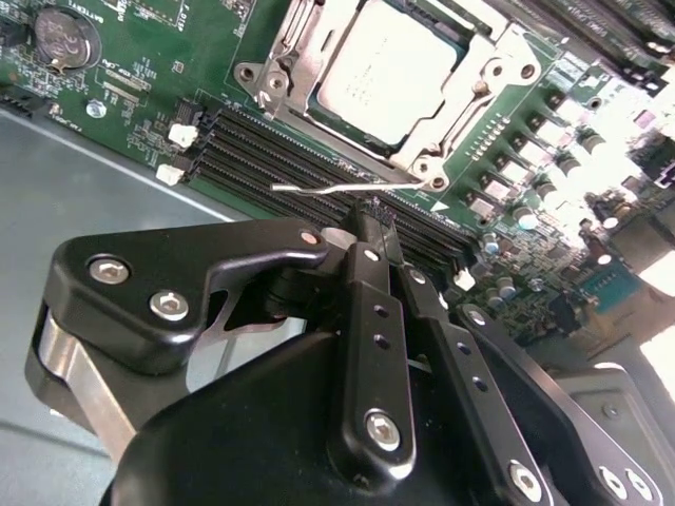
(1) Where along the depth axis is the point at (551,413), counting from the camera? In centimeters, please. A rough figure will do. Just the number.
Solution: 9
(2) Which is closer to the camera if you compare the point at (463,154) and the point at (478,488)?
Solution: point at (478,488)
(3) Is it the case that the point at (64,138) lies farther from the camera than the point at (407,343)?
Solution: Yep
